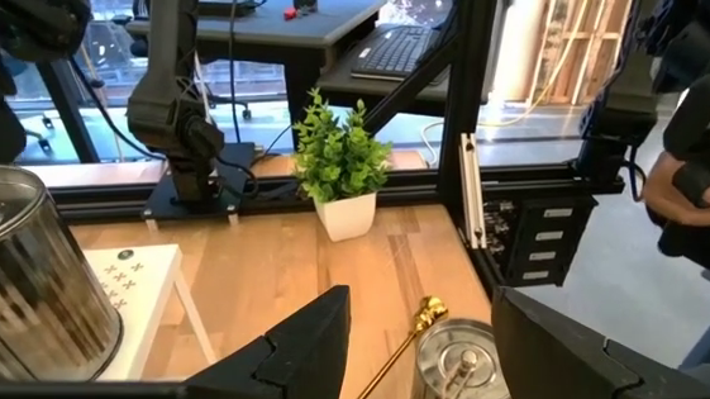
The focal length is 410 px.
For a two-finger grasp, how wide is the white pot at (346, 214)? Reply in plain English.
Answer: Somewhere near 6.6 centimeters.
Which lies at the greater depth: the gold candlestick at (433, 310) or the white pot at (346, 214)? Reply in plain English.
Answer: The white pot is the farther one.
